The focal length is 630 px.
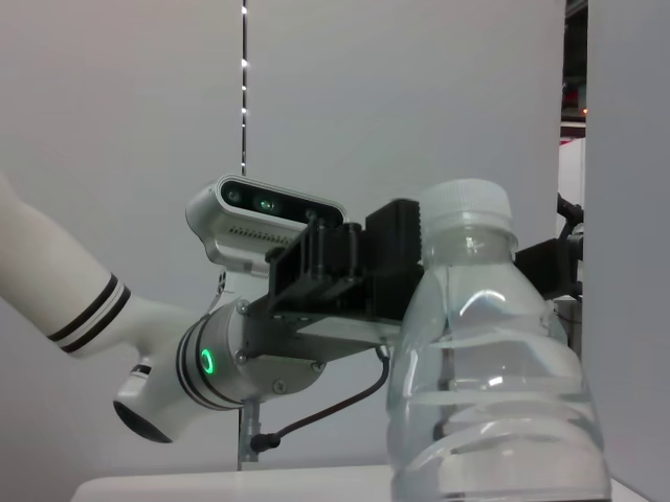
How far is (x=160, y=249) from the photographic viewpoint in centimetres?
72.6

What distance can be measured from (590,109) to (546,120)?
0.174ft

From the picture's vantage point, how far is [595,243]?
2.522ft

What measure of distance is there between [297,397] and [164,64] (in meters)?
0.412

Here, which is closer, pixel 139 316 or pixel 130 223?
pixel 139 316

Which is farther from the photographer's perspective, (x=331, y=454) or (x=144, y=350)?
(x=331, y=454)

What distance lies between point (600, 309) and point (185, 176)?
509 mm

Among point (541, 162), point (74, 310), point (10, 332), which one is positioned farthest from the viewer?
point (541, 162)

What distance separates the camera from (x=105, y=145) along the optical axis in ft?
2.341

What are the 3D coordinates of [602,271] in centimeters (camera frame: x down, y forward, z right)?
(2.2, 75.3, 30.7)

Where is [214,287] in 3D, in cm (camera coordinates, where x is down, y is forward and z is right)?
(4.0, 73.8, -14.9)

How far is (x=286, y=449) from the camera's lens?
745mm

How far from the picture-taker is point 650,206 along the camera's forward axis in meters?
0.668

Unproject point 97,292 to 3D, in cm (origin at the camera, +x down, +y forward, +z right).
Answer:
(2.5, 39.6, -15.1)

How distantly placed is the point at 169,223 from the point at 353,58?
29.2cm

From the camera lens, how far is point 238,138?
2.420ft

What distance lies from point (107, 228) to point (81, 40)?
209 mm

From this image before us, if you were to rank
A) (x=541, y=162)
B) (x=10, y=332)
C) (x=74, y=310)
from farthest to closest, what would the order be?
(x=541, y=162)
(x=10, y=332)
(x=74, y=310)

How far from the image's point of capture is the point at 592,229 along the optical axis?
0.775 metres

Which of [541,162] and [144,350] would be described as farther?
[541,162]

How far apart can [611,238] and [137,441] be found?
0.586 meters

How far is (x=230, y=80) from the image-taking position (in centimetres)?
73.4

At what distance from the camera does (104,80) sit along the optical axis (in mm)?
711
